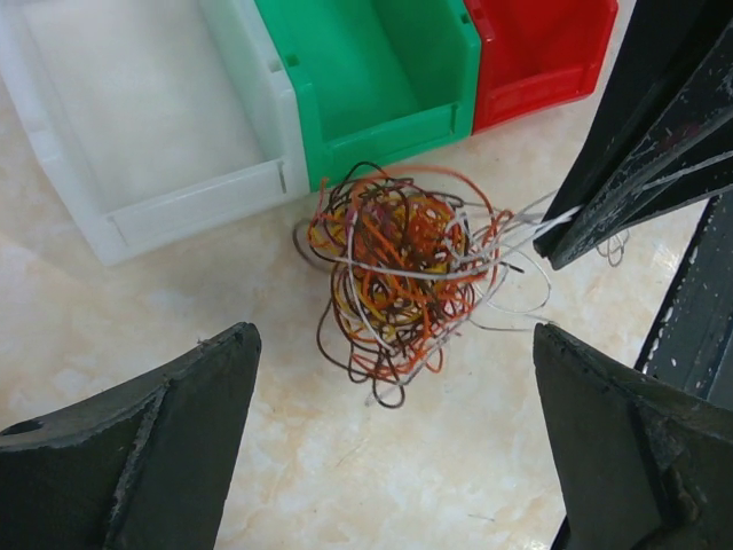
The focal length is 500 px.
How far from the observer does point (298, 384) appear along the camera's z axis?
0.312 metres

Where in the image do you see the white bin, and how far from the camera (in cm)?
[129, 138], 30.6 cm

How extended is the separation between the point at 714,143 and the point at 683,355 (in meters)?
0.311

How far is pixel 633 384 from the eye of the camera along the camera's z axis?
3.74 inches

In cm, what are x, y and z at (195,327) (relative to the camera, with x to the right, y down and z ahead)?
(-10.2, 3.1, 30.1)

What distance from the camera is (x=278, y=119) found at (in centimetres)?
26.4

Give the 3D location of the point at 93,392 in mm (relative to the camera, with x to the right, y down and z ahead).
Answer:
(-152, 65, 282)

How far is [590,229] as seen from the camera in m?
0.159

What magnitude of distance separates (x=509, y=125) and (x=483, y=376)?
0.196 meters

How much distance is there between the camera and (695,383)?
1.284ft

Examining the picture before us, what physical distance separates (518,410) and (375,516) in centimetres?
12.3

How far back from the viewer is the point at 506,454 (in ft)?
1.120

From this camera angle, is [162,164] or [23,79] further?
[162,164]

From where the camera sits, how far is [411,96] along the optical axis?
36.0 cm

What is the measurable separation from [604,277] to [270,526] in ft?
0.991

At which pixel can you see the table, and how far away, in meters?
(16, 345), 0.276 meters

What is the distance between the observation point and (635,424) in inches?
3.28

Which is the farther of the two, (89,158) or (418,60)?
(418,60)

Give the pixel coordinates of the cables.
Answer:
[399, 281]

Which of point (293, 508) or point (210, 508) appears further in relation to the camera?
point (293, 508)
